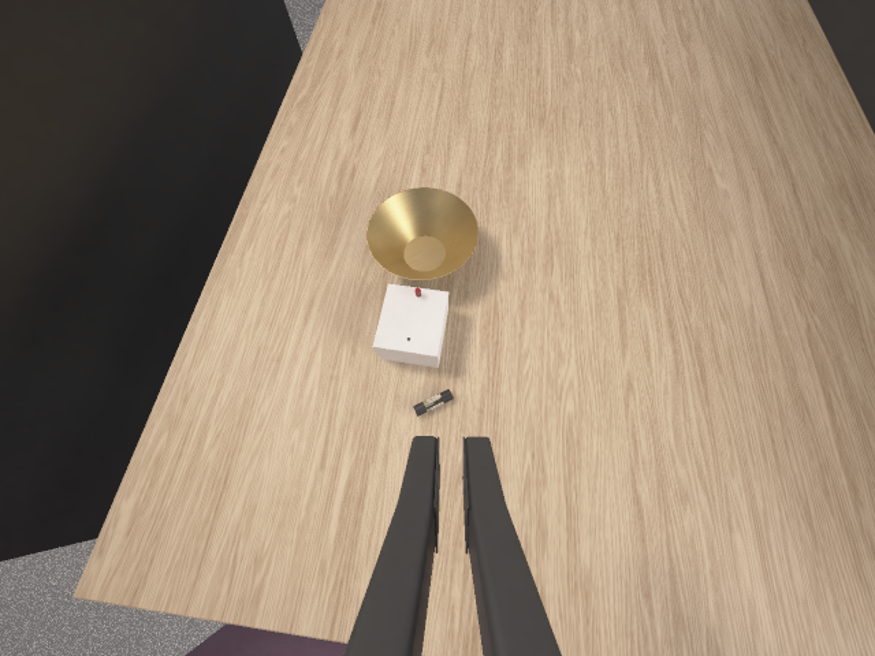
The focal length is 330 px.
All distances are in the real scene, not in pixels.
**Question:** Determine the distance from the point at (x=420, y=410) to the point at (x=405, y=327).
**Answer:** 10 centimetres

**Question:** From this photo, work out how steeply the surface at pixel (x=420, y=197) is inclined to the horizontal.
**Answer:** 52 deg

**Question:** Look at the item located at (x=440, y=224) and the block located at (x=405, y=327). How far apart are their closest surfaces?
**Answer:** 1 centimetre

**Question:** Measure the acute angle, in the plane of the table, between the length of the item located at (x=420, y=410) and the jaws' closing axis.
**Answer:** 26 deg

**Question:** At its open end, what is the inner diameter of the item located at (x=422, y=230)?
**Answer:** 15 centimetres

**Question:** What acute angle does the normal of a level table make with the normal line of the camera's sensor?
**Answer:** 21 deg

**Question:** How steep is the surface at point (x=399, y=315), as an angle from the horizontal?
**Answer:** 0 deg

